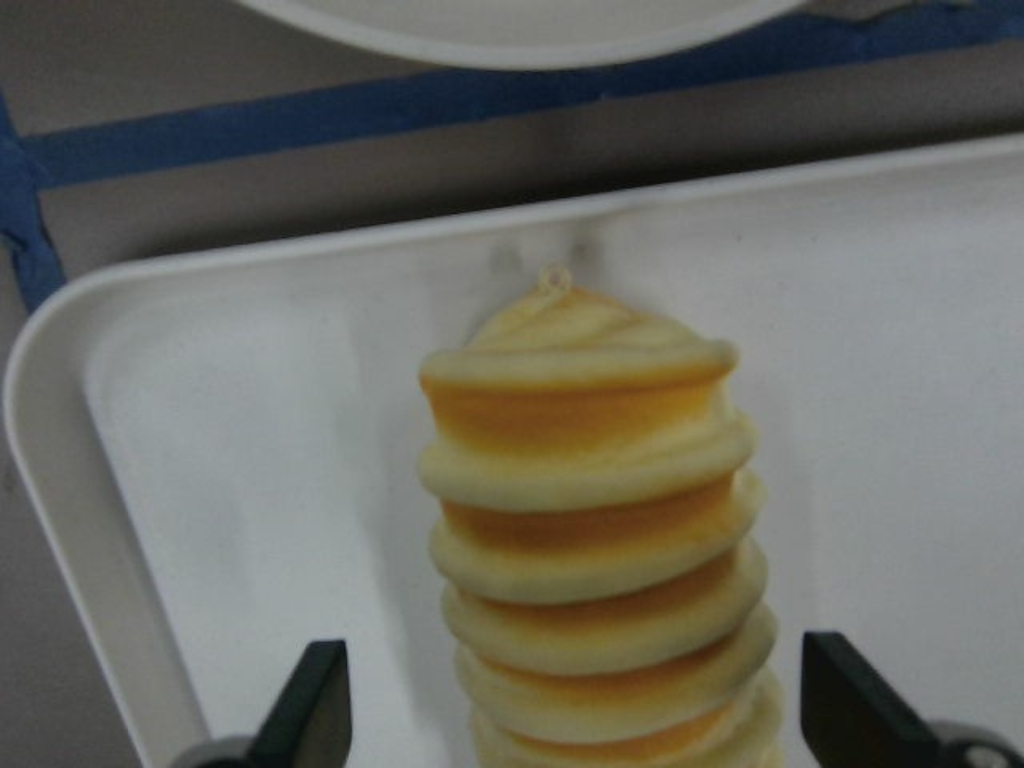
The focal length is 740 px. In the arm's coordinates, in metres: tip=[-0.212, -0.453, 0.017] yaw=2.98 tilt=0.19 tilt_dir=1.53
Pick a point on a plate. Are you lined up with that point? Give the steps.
Plate: at (218, 420)
Where the gripper would land: (570, 651)
Gap right in the picture ≈ -0.073 m
Gap up in the picture ≈ 0.050 m
Picture right, in the arm's axes = (cos(yaw), sin(yaw)) = (cos(2.98), sin(2.98)) = (-0.987, 0.161)
Picture up, in the arm's axes = (-sin(yaw), cos(yaw)) = (-0.161, -0.987)
Move = gap right × picture right + gap up × picture up = -0.073 × (-0.987, 0.161) + 0.050 × (-0.161, -0.987) = (0.064, -0.061) m
Goal = tip + move = (-0.212, -0.453) + (0.064, -0.061) = (-0.148, -0.514) m
Distance to move = √(0.064² + (-0.061)²) = 0.088 m
Lined up (within 0.02 m)? 0.088 ≥ 0.02, so no
